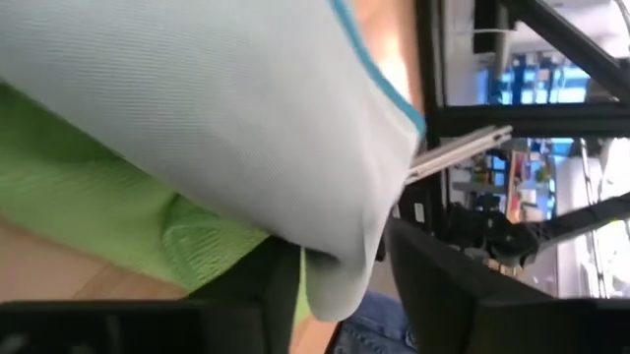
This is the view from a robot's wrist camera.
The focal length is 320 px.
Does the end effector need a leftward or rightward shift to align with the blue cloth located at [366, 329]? My answer: right.
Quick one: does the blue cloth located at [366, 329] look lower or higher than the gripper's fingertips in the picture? In the picture, the blue cloth located at [366, 329] appears lower than the gripper's fingertips.
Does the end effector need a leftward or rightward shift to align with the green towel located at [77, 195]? My answer: left.
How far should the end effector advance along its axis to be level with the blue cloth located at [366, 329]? That'd be 12.5 centimetres.
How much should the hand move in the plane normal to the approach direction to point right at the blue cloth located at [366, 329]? It's 3.4 centimetres to the right and 16.8 centimetres down.
